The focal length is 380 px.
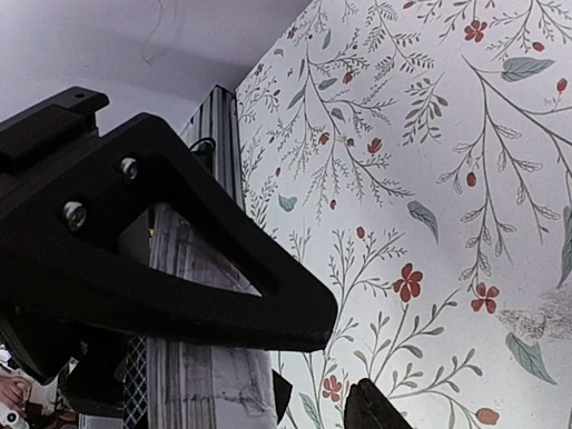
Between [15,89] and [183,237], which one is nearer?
[183,237]

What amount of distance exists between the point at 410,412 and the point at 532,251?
9.6cm

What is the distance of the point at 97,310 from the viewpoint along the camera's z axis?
7.0 cm

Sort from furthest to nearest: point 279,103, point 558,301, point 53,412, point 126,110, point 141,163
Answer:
point 53,412 → point 126,110 → point 279,103 → point 558,301 → point 141,163

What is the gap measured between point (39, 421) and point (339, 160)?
3.410ft

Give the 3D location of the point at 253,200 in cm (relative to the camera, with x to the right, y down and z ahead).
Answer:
(-3.0, -1.3, 34.9)

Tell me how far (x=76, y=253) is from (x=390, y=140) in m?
0.210

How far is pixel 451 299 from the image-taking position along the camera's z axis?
0.562 ft

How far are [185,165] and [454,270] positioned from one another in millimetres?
140

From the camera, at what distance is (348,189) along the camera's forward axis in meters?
0.255

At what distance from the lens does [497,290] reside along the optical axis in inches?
6.05

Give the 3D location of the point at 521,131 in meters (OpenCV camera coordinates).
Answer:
(0.121, -0.041, 0.165)

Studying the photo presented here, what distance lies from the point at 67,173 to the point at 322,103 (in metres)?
0.263

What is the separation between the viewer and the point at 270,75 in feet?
1.338

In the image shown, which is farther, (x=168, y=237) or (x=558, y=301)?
(x=558, y=301)

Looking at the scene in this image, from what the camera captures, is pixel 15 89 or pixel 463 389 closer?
pixel 463 389

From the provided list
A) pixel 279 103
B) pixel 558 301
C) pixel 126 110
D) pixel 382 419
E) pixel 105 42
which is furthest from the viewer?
pixel 126 110

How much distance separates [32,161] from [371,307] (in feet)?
0.599

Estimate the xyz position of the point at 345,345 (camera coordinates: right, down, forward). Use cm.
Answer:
(3.5, 7.6, 21.2)

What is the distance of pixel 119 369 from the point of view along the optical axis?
0.115 m

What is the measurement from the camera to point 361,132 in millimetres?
262

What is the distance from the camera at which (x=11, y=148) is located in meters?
0.075

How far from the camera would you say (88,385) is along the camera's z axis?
4.24 inches
